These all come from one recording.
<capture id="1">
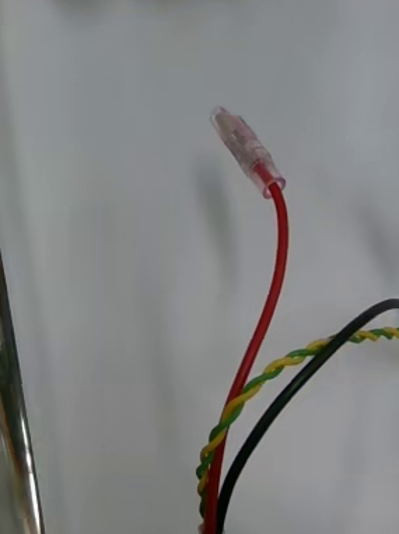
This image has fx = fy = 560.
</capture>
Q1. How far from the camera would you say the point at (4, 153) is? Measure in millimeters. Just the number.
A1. 145

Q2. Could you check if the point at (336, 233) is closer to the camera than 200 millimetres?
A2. Yes

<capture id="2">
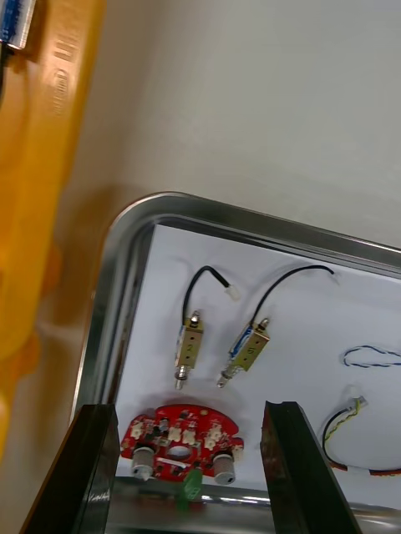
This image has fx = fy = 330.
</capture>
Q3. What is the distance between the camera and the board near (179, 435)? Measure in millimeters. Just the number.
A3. 242

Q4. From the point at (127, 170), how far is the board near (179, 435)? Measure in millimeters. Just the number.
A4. 192

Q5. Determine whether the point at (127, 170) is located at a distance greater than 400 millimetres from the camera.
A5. No

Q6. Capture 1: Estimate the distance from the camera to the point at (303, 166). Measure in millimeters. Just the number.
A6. 140

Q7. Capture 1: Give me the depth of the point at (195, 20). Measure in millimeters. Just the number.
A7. 135

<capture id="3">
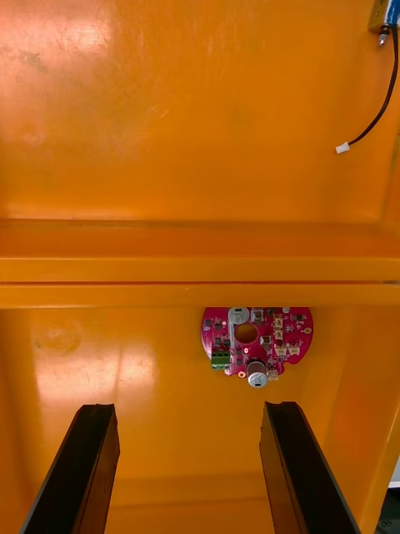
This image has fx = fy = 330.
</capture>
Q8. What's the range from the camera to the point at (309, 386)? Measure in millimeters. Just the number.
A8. 305

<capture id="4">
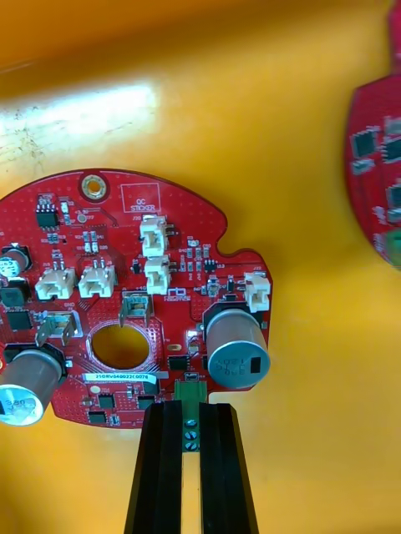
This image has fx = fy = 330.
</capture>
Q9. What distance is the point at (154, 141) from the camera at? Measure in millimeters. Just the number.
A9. 95

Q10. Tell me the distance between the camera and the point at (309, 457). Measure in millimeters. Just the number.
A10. 142

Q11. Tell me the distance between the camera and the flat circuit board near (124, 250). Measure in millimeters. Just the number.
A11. 95

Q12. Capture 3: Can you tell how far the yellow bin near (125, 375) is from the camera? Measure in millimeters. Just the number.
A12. 286

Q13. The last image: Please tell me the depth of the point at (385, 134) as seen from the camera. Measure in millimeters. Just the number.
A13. 91

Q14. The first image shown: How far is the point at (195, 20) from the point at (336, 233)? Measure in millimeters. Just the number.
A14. 62

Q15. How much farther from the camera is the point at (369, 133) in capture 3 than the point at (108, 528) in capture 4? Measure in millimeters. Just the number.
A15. 73

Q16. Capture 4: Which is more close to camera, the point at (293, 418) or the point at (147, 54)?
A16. point at (147, 54)

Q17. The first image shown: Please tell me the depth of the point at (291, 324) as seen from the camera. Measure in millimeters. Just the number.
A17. 148

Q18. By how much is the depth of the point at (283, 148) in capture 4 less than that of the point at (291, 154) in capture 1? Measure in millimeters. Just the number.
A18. 44

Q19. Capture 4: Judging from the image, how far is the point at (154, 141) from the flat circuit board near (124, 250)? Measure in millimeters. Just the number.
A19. 32

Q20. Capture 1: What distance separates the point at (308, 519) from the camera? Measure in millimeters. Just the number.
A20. 159

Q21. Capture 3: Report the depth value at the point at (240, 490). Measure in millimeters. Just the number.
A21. 348

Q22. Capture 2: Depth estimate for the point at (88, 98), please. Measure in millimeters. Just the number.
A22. 187

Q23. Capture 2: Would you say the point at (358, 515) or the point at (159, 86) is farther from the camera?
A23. point at (358, 515)

